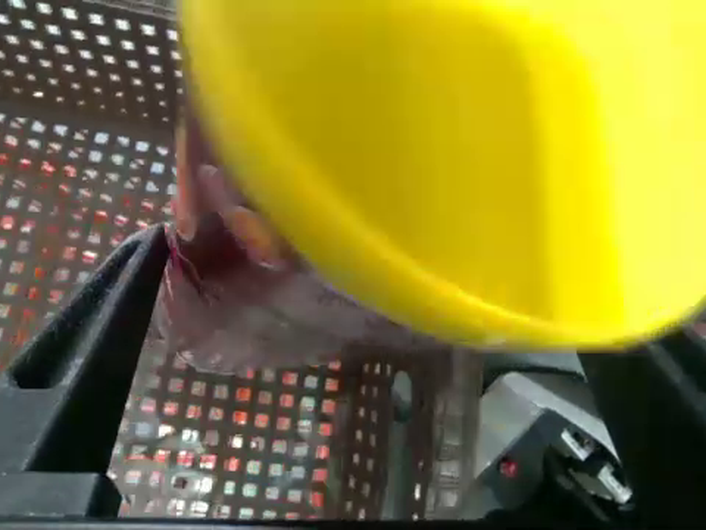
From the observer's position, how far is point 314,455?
0.810 feet

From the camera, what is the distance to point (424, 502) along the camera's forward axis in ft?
0.574

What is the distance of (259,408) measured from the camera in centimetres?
24.7

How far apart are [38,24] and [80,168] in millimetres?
71

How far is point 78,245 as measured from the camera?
0.244m

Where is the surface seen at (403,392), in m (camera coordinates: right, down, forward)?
(0.021, 0.054, 0.206)

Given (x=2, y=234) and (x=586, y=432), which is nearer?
(x=2, y=234)

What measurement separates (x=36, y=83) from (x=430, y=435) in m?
0.257

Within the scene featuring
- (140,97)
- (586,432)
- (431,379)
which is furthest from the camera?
(586,432)

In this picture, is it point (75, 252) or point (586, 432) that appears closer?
point (75, 252)

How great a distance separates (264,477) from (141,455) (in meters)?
0.062

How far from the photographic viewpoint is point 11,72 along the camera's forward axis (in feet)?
0.768

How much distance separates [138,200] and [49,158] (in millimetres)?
53

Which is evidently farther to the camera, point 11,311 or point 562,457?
point 562,457

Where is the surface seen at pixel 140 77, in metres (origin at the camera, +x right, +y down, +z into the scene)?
(-0.106, -0.093, 0.233)

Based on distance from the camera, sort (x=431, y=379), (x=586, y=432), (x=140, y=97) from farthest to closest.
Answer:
1. (x=586, y=432)
2. (x=140, y=97)
3. (x=431, y=379)

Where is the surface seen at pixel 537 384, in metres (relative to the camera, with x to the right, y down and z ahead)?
(0.332, 0.218, 0.897)

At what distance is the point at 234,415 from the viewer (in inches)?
9.60

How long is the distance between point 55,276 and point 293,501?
16.8 centimetres

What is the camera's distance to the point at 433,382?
18.7 cm

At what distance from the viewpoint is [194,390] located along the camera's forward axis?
242mm

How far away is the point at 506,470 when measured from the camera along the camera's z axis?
2.817ft

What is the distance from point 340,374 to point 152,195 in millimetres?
141
